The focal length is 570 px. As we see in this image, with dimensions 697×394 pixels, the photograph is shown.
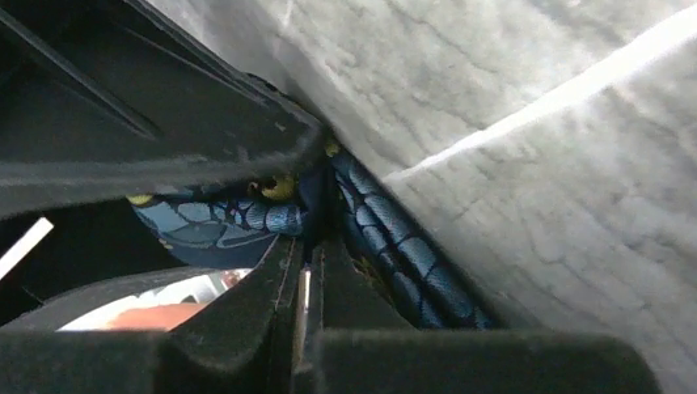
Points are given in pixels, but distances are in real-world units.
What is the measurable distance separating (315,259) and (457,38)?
0.058 meters

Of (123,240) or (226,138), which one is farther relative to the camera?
(123,240)

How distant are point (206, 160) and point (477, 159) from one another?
0.208 ft

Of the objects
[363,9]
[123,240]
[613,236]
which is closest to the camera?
[613,236]

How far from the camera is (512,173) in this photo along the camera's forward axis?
0.078 meters

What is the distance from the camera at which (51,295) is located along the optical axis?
16.6 centimetres

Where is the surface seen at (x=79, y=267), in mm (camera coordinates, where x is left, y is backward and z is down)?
(80, -168, 21)

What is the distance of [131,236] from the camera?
17.1 cm

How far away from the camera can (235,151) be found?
12.5 centimetres

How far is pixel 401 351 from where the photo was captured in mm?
33

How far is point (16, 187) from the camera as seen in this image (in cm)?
11.6

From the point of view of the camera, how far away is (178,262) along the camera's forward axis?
6.62 inches

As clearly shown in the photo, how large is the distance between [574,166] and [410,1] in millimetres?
30

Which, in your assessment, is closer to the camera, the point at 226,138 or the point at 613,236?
the point at 613,236

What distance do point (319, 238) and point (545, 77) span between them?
0.077 m

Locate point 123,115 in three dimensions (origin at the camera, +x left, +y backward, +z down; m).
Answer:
(0.051, -0.126, -0.018)

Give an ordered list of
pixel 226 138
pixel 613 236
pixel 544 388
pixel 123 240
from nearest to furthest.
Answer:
pixel 544 388, pixel 613 236, pixel 226 138, pixel 123 240

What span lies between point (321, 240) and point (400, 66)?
0.051m

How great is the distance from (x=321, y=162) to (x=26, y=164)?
2.54 inches

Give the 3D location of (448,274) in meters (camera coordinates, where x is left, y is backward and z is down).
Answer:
(-0.020, -0.113, 0.015)

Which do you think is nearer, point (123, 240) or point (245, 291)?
point (245, 291)

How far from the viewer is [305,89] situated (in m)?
0.132

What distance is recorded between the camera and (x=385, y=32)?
86 millimetres
